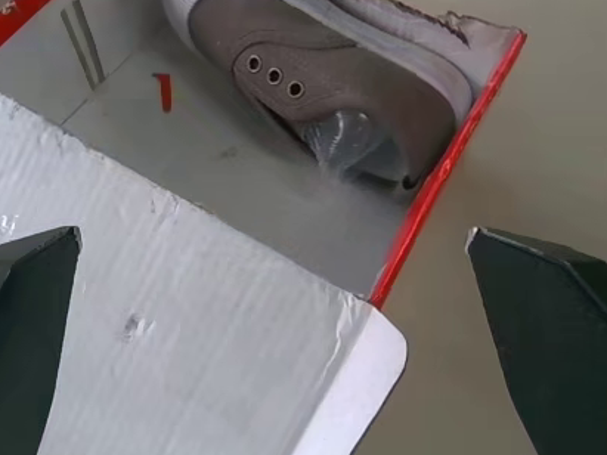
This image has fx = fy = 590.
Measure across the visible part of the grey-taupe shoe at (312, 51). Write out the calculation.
Real span ≈ 5.8 cm
Opposite edges: (277, 115), (338, 7)
Span in the image = √((338 − 277)² + (115 − 7)²) = 124 px
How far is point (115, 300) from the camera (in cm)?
19.7
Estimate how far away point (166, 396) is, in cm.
19.0
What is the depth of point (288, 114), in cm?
26.1
